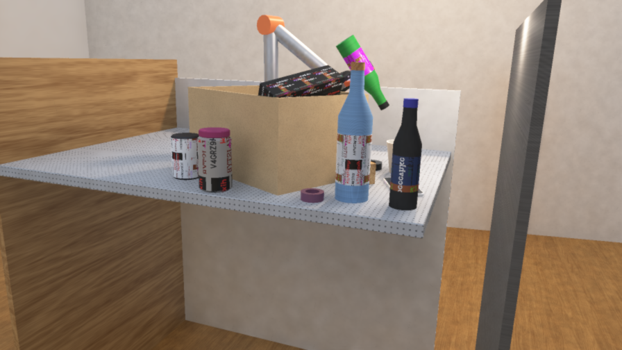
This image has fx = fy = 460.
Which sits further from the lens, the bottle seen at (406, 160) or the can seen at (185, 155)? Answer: can
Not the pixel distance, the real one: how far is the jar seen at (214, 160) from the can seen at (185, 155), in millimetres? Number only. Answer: 145
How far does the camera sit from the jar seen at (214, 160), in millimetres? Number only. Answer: 1045
